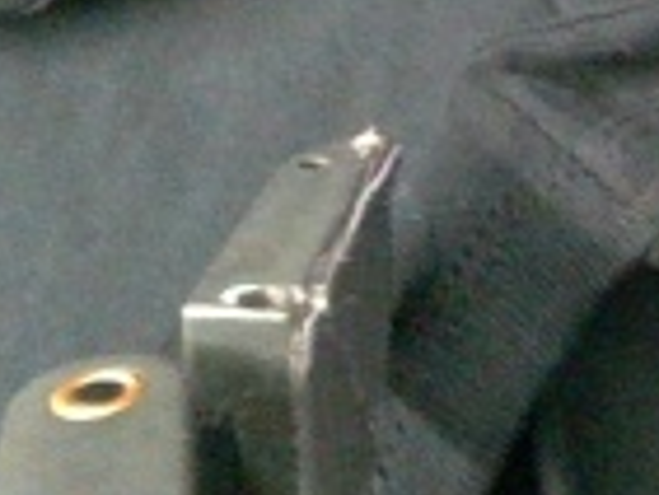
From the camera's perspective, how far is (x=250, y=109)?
17.5cm

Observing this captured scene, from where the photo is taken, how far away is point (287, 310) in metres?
0.072

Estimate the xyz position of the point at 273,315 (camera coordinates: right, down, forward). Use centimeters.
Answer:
(-0.3, 0.4, 7.2)

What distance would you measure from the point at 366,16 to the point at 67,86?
0.063 m

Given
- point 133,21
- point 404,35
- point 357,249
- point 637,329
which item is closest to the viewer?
point 357,249

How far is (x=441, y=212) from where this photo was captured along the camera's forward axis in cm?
10.9

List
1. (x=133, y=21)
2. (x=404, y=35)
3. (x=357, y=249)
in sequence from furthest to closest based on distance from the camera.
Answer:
(x=133, y=21) → (x=404, y=35) → (x=357, y=249)

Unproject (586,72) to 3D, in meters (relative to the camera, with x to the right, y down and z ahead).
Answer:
(0.034, -0.023, 0.131)

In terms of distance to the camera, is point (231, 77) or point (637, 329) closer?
point (637, 329)

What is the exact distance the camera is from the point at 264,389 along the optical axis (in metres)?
0.073

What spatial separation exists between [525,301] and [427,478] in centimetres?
2.2

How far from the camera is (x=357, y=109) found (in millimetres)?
163

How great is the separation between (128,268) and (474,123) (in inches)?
3.30

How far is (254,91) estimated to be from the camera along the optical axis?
17.6cm

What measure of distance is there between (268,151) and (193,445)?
108 millimetres

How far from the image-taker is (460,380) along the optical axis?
0.341 feet

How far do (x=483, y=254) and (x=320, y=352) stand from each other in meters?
0.037

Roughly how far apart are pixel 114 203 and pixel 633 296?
9.4 centimetres

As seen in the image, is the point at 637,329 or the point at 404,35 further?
the point at 404,35

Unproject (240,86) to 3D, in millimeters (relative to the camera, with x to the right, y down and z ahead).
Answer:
(-15, -28, 178)

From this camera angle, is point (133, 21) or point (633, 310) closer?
point (633, 310)

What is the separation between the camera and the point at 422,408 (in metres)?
0.106

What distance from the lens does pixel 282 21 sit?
0.178 metres
